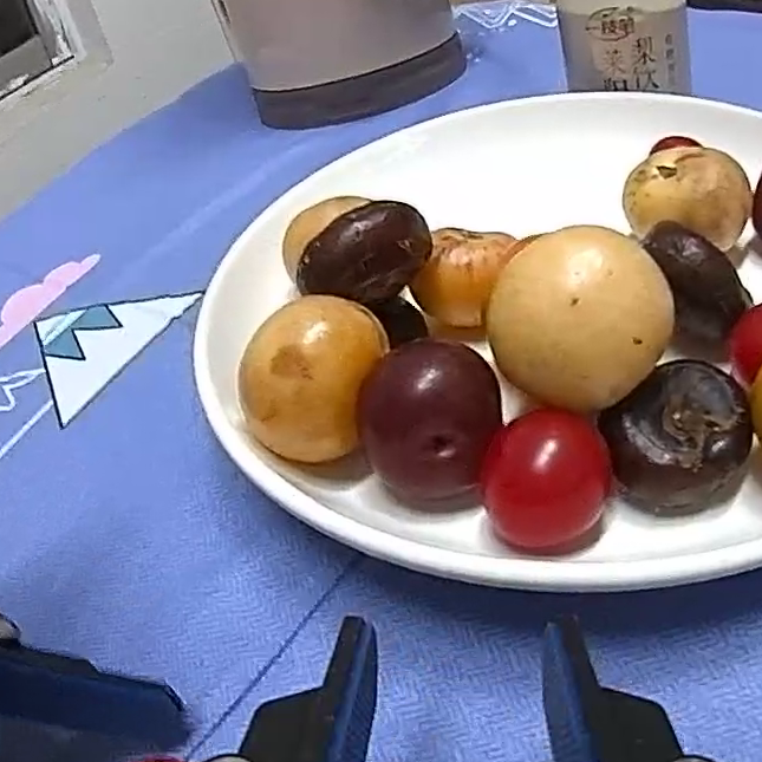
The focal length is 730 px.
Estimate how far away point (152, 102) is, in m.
1.272
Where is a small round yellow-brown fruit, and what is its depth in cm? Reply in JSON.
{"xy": [305, 363], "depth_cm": 17.3}
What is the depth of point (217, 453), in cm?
24.0
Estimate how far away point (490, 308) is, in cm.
17.0
